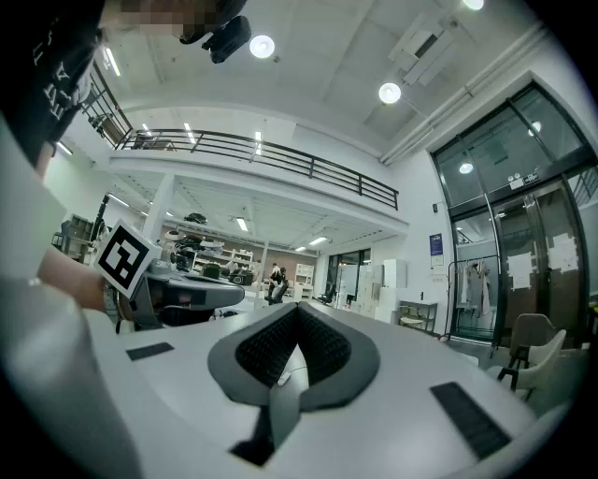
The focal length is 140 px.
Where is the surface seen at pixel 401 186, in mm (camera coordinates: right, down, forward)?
(2869, -1396, 3397)

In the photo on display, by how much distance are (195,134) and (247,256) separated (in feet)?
17.240

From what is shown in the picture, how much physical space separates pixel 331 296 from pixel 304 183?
4512 millimetres

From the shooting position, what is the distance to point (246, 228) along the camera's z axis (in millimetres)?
4507

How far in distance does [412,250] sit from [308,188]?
2774mm

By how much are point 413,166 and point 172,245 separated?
219.55 inches

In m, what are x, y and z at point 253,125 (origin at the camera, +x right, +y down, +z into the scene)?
(-1.542, -3.656, 3.884)

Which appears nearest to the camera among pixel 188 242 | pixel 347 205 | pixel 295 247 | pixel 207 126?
pixel 188 242

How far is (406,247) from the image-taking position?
296.7 cm

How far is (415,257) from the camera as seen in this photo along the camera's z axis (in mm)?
2687

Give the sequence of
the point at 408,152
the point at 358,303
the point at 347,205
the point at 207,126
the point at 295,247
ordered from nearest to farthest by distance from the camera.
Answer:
the point at 358,303, the point at 347,205, the point at 408,152, the point at 207,126, the point at 295,247

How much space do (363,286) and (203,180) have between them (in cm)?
442.8

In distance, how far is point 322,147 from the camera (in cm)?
329.7

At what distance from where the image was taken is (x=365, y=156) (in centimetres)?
370.4

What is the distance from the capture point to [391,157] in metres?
3.554

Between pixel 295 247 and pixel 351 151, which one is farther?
pixel 295 247

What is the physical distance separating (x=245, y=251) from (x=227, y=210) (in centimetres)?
304.2

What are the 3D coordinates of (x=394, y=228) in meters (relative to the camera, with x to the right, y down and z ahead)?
(2.209, -0.166, 2.945)

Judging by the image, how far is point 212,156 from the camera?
2.045m

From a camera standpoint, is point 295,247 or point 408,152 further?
point 295,247

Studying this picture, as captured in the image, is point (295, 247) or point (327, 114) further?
point (295, 247)

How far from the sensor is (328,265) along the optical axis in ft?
20.594

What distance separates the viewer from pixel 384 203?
3.293m
